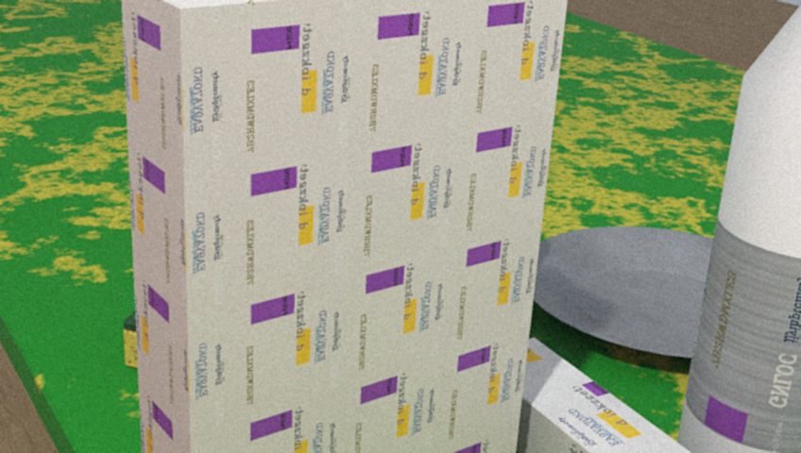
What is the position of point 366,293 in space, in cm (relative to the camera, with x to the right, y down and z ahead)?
(-1.6, 3.1, 51.4)

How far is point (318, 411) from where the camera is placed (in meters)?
0.522

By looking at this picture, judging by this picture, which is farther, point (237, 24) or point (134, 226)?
point (134, 226)

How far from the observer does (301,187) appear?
1.543 feet

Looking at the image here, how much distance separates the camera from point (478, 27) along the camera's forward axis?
497 millimetres

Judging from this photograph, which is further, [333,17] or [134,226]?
[134,226]

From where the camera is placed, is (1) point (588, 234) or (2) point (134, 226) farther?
(1) point (588, 234)

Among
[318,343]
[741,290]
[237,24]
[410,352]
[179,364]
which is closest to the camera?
[237,24]

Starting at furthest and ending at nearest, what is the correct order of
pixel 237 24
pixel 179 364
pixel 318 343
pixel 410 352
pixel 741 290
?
1. pixel 741 290
2. pixel 410 352
3. pixel 318 343
4. pixel 179 364
5. pixel 237 24

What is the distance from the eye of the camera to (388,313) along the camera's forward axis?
0.527 metres

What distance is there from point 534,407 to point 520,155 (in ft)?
0.549

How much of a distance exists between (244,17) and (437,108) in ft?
0.361

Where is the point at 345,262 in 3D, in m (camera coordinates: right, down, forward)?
(-0.025, 0.016, 0.499)

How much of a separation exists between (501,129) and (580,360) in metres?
0.284

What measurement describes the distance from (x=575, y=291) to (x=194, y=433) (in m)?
0.434

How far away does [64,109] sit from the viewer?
1.214m

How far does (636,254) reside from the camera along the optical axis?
90.9cm

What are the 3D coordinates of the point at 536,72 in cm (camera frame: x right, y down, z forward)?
(6.5, -7.4, 52.8)

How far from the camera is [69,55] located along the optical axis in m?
1.419

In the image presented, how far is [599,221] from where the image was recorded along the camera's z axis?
99.8 cm

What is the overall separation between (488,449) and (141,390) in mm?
197

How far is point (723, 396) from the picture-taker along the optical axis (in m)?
0.605

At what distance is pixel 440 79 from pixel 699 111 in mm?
915
